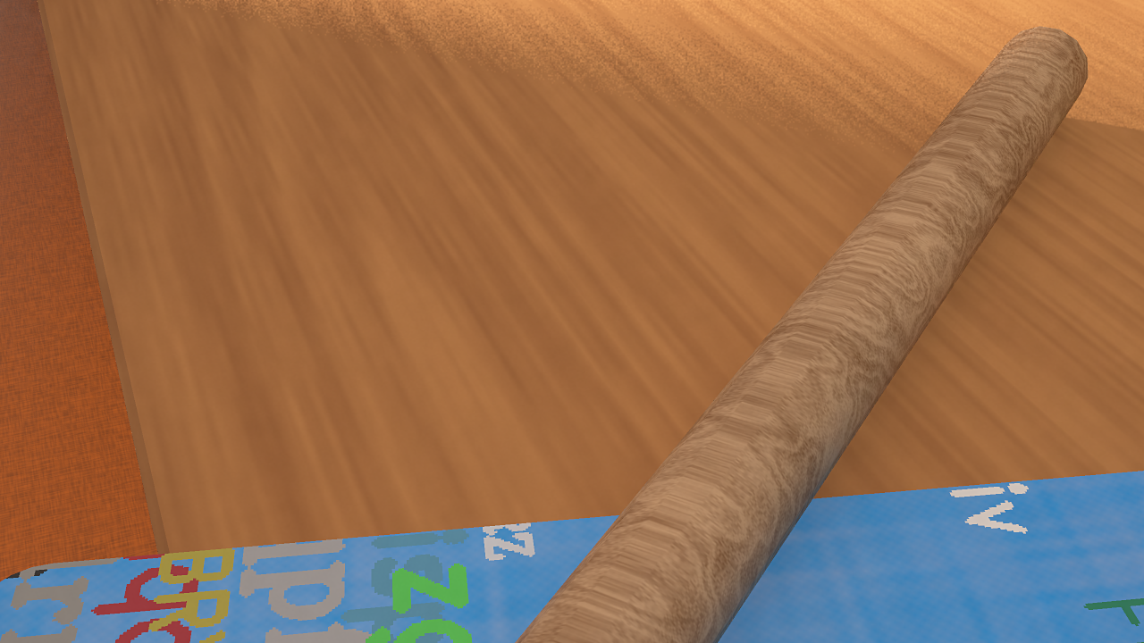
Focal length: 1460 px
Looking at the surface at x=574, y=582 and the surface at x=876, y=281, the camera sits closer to the surface at x=574, y=582.
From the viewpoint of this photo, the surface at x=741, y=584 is 235 mm away.
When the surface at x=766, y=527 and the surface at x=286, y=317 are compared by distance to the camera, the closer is the surface at x=766, y=527.
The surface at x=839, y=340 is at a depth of 277 mm.
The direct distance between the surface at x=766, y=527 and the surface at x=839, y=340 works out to 50 mm.
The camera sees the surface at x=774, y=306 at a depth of 335 mm.
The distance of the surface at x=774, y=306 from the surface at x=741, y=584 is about 112 mm.
